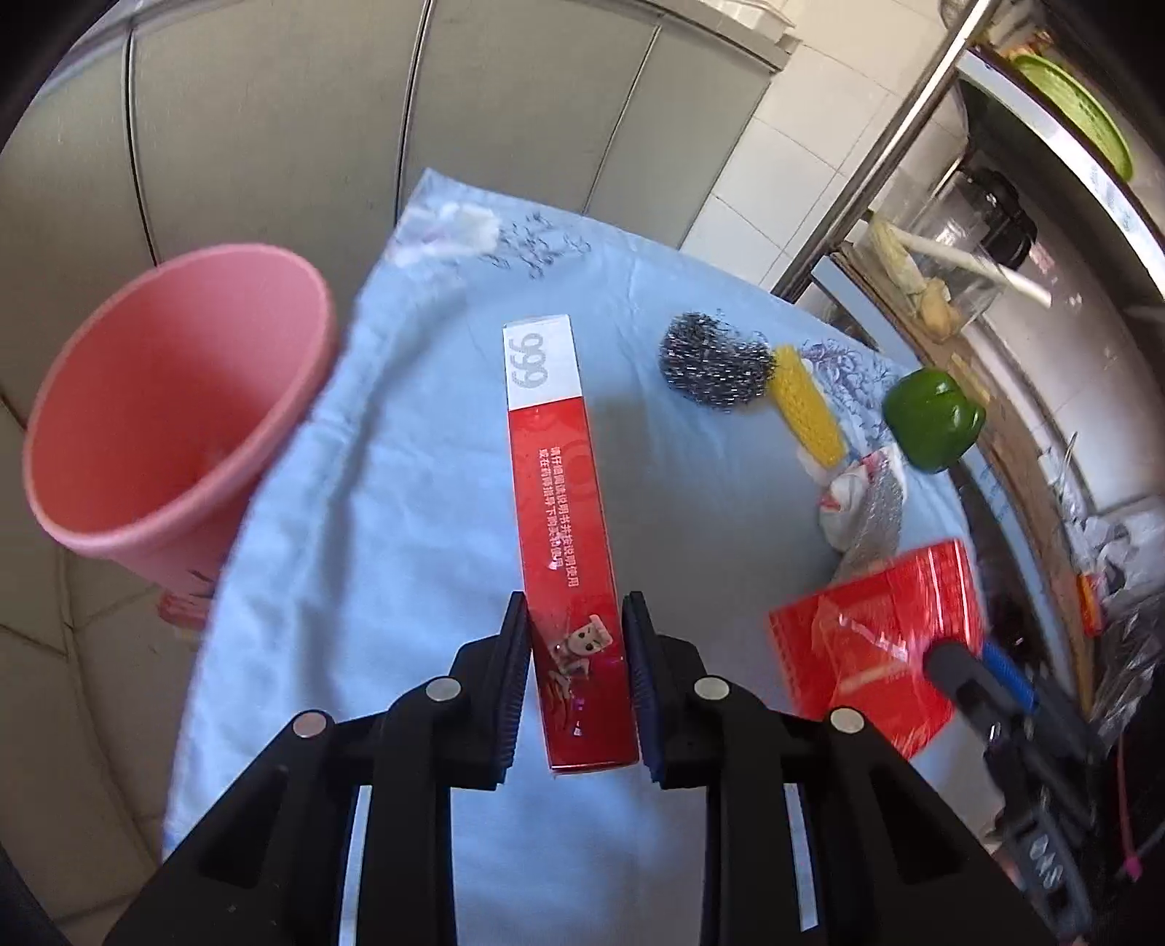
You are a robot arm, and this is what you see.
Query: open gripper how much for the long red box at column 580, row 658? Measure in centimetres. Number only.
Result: 2.3
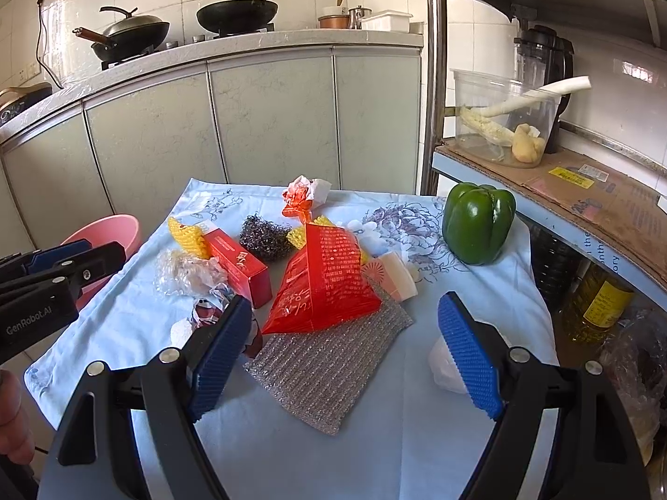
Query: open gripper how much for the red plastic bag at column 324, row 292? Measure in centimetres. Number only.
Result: 8.1
